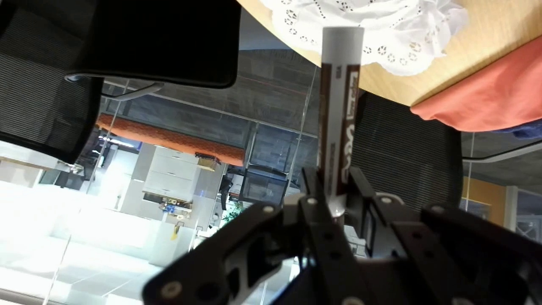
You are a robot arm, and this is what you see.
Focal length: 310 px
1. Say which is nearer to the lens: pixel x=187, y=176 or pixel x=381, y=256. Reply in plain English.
Pixel x=381, y=256 is in front.
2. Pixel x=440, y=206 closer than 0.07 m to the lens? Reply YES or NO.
NO
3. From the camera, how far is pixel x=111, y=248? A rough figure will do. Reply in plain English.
Roughly 5.5 m.
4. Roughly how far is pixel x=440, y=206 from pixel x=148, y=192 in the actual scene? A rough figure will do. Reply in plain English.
Roughly 5.6 m in a straight line.
